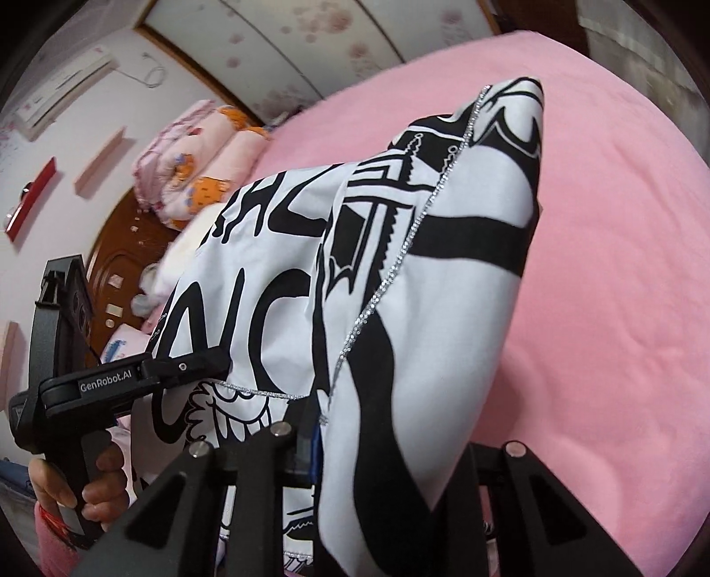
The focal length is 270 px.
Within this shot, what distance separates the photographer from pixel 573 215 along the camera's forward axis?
27.0 cm

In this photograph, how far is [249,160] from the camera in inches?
45.56

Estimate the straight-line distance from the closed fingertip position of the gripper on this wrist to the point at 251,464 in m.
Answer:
0.073

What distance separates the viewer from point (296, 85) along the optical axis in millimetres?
1583

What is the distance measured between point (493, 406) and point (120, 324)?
1.538m

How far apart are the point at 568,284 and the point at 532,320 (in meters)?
0.064

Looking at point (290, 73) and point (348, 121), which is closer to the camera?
point (348, 121)

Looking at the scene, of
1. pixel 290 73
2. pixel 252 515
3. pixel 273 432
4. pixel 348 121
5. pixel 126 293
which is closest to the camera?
pixel 252 515

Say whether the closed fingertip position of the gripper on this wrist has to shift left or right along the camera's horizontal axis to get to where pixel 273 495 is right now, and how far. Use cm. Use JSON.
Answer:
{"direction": "left", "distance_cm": 2.1}

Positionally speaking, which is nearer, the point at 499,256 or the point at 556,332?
the point at 499,256

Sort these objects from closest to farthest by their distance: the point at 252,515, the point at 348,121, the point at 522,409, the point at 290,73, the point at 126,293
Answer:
1. the point at 252,515
2. the point at 522,409
3. the point at 348,121
4. the point at 126,293
5. the point at 290,73

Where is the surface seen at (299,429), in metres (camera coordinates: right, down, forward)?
(-0.018, 0.041, 0.082)

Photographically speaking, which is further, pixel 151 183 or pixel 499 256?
pixel 151 183

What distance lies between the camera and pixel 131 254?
3.528ft

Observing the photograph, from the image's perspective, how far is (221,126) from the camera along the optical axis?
41.90 inches

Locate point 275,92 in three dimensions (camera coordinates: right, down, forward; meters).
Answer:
(-0.651, -1.710, 1.646)

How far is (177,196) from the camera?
1045 mm

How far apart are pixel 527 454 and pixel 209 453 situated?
98 millimetres

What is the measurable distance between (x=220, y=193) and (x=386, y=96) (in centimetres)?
79.7

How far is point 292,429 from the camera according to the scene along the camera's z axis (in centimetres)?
8.2

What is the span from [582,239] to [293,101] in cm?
229.1

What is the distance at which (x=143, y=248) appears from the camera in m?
1.134

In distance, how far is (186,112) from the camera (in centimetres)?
99.3

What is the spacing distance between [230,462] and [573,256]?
0.371m

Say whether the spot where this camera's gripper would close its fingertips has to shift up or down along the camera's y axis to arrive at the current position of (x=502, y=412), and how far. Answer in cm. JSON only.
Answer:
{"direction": "down", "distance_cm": 7.8}

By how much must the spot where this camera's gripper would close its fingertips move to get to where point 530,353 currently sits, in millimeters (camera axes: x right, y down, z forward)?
(191, 16, 127)

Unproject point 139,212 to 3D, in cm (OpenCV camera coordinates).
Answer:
(-120.2, -51.4, 110.0)
